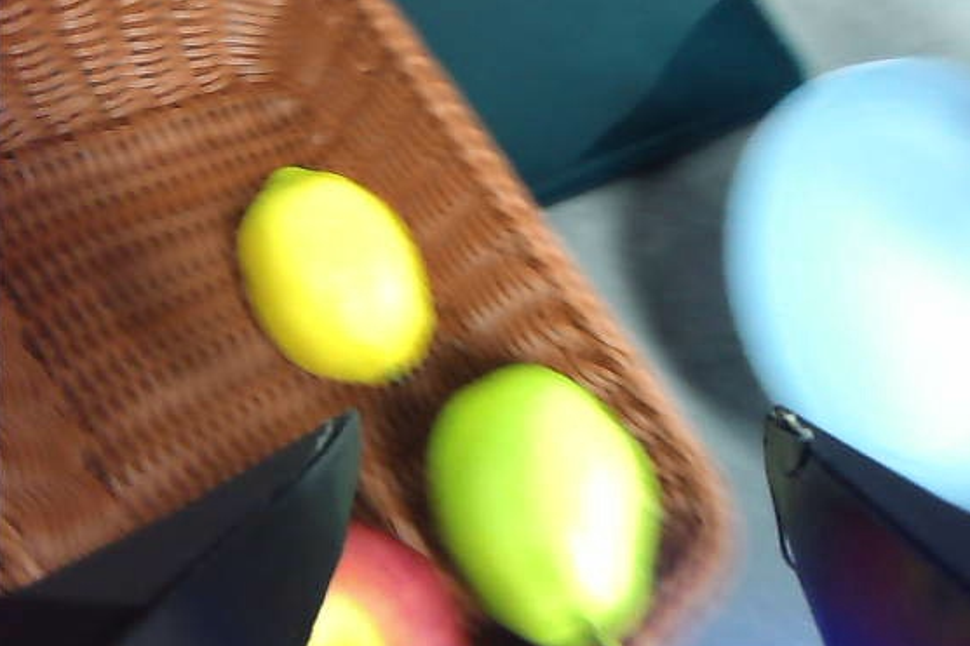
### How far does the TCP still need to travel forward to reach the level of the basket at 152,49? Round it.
8 inches

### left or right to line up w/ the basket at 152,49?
left

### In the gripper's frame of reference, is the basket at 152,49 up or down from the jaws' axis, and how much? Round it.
up: 2 inches

